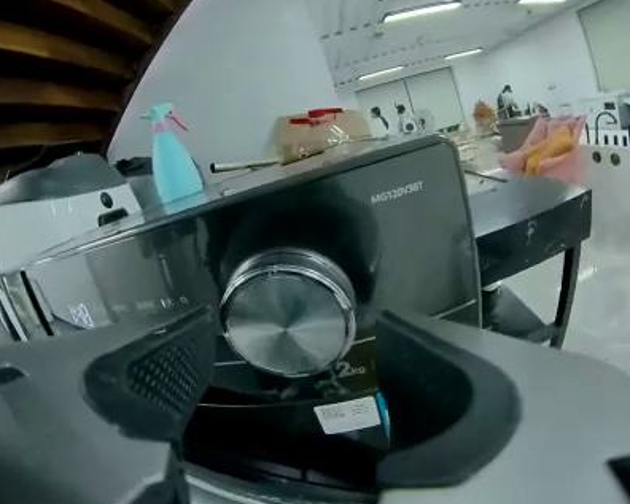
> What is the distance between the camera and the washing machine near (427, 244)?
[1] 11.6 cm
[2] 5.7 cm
[1] 11.6 cm
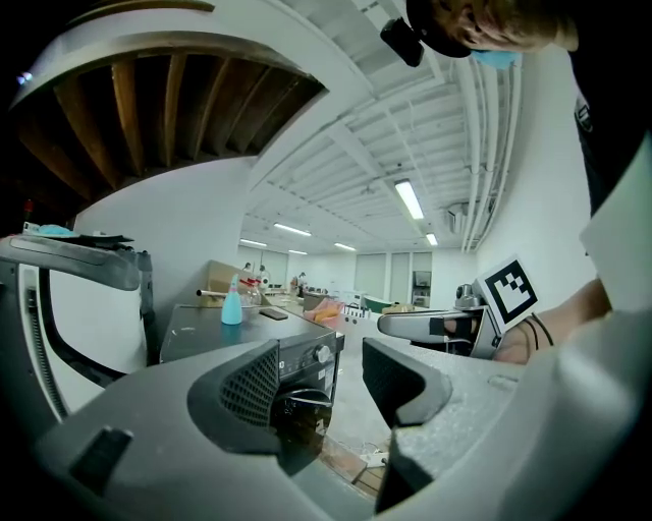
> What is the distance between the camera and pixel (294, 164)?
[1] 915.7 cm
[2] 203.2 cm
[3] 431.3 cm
[2] 203.2 cm
